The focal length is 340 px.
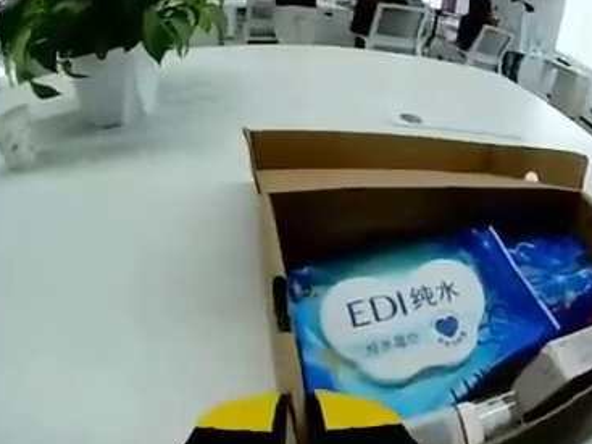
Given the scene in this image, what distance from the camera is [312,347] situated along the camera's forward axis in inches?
7.18

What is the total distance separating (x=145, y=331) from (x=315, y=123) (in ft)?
1.22

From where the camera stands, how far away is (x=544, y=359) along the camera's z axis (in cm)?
14.4

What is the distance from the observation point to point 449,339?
7.24 inches

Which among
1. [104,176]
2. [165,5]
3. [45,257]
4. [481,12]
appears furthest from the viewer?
[481,12]

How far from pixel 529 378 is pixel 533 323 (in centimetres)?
3.8

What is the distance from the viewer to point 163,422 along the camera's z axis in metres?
0.17

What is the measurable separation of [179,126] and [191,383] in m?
0.38

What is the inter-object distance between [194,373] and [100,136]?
41.3 centimetres

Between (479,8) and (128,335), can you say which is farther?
(479,8)

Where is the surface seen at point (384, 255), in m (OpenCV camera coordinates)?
(0.060, 0.023, 0.226)

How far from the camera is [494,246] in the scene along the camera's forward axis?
0.21 m

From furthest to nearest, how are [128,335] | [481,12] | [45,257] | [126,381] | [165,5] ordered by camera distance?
1. [481,12]
2. [165,5]
3. [45,257]
4. [128,335]
5. [126,381]

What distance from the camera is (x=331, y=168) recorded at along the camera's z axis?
34.9 cm

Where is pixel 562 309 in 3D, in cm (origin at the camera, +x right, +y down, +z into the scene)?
(17.9, 5.5, 17.2)

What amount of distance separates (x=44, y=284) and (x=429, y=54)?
3.70m

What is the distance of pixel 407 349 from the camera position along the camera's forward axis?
18.4 cm

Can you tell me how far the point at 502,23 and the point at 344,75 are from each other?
3303 mm

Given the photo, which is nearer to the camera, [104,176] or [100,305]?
[100,305]

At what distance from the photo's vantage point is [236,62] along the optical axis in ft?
2.51

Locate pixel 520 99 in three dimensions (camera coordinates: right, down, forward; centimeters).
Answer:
(64.7, -36.8, 79.1)

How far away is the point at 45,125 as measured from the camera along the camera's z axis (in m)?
0.51

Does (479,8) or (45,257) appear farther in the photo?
(479,8)
